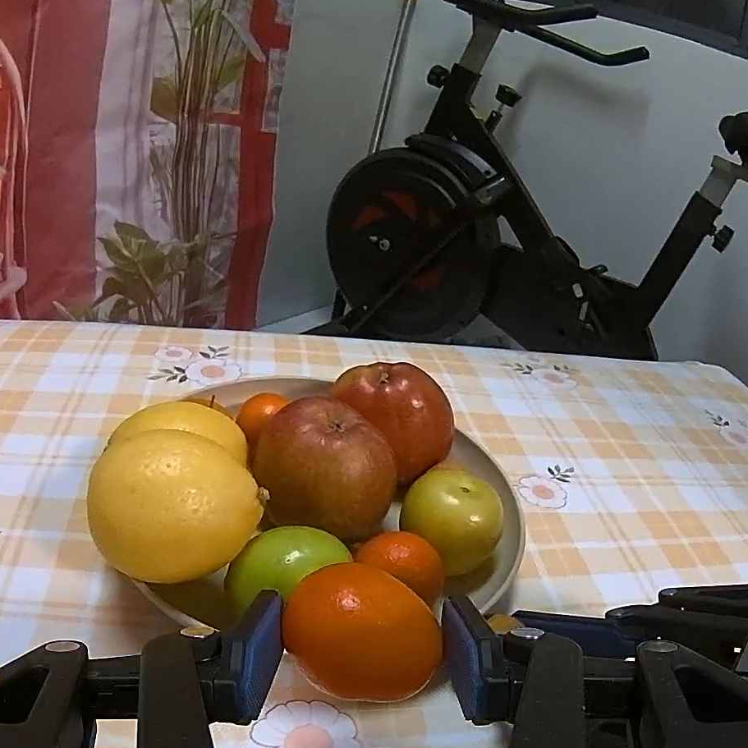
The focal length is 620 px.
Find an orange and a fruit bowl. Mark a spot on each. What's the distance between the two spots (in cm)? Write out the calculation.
Orange: pixel (364, 640), depth: about 13.6 cm
Fruit bowl: pixel (191, 603), depth: about 21.8 cm
Gap in the image plane: about 6.4 cm
Depth gap = 21.8 - 13.6 = 8.2 cm
Distance = sqrt(gap in the image plane^2 + depth gap^2) = sqrt(6.4^2 + 8.2^2) = 10.4 cm
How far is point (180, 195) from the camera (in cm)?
80.6
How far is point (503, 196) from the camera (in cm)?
117.7
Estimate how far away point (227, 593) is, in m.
0.220
